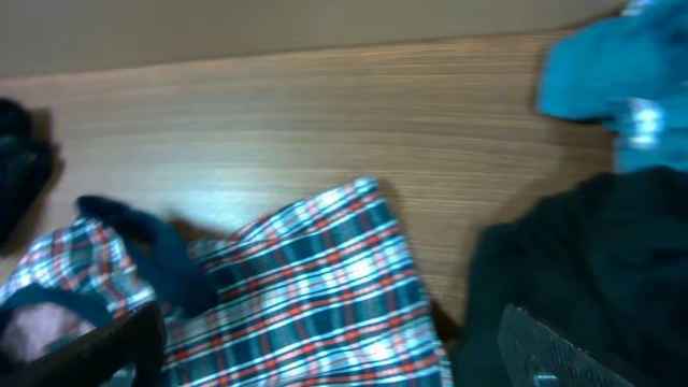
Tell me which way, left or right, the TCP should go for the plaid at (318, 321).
Left.
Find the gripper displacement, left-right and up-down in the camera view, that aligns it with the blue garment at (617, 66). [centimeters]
22.5cm to the right, 4.8cm up.
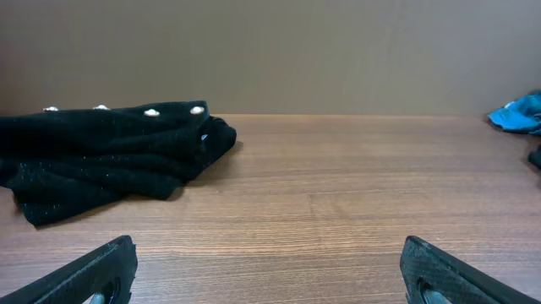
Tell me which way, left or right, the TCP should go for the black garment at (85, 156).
Left.
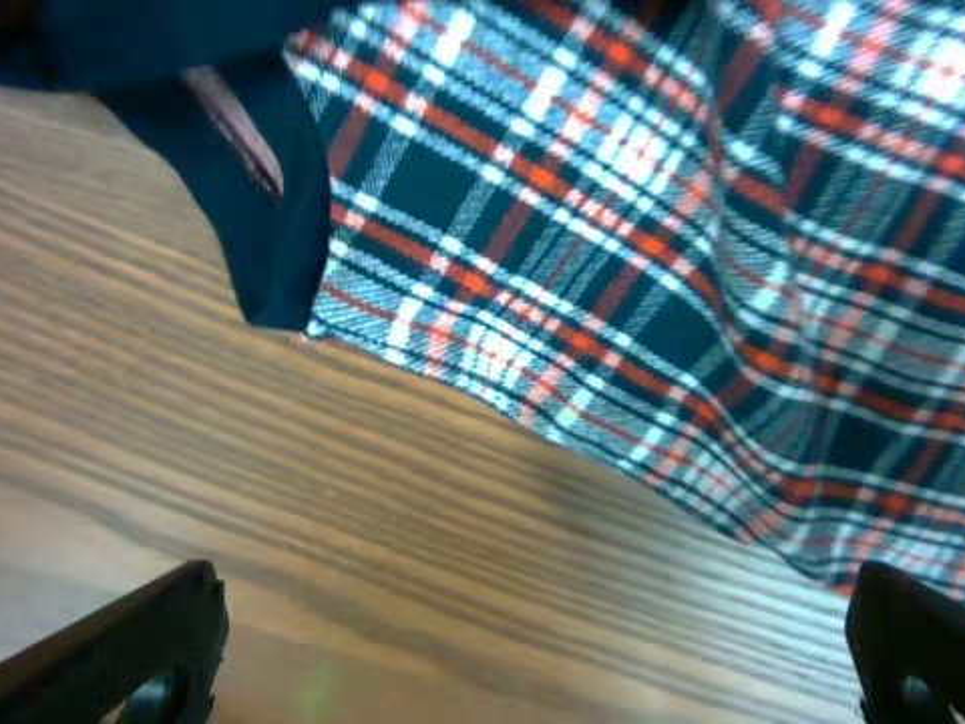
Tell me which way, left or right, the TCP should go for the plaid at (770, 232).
Right.
